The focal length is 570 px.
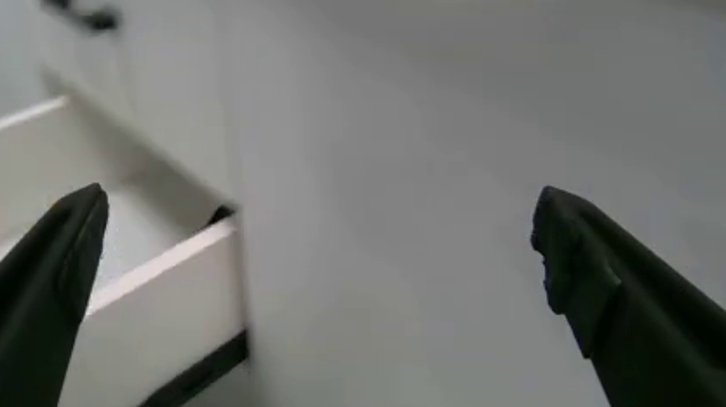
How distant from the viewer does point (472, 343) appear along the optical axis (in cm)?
29.0

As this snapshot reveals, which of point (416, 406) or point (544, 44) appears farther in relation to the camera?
point (416, 406)

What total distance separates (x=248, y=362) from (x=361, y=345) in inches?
8.34

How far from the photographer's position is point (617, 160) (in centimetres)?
19.8

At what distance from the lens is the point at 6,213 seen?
0.606 meters

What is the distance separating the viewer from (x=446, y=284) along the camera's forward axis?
0.282 meters

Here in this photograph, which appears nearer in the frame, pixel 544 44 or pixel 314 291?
pixel 544 44

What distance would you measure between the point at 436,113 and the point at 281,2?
0.313 feet

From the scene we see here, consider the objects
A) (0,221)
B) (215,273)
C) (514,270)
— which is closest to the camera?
(514,270)

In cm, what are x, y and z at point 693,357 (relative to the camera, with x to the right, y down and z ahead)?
(4.4, 2.1, 8.3)

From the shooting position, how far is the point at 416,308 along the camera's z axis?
1.013 ft

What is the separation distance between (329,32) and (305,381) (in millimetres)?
301

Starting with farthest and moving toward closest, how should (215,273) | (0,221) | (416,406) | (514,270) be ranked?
(0,221) → (215,273) → (416,406) → (514,270)

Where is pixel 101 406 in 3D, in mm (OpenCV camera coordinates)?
(-212, 165, 431)

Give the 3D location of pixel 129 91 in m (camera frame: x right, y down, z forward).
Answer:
(-0.191, -0.092, 0.443)

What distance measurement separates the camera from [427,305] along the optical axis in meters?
0.301

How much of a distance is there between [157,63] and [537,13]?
286 millimetres

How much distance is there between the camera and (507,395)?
0.292 m

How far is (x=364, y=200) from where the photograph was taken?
0.971ft

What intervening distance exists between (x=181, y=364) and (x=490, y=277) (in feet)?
1.076

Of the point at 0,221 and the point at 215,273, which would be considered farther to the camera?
the point at 0,221

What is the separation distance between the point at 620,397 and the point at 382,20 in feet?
0.572

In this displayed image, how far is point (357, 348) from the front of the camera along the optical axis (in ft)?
1.221
